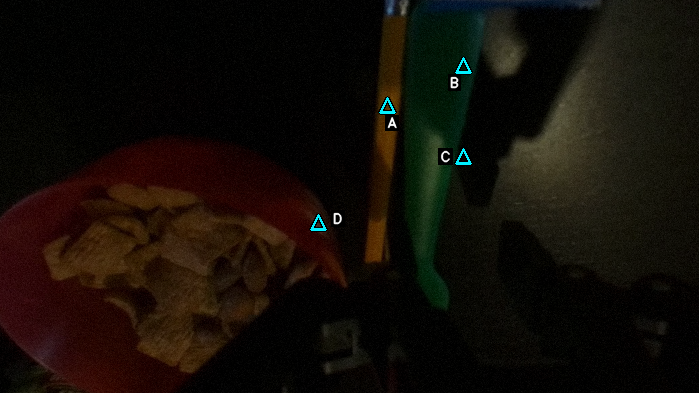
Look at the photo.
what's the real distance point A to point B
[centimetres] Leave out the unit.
2.9

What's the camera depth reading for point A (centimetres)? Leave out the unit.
16.2

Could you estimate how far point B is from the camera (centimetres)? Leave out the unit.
14.6

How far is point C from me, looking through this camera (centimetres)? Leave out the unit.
18.3

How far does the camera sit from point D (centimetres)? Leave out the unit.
17.0

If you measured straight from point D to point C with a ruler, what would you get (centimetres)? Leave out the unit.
6.0

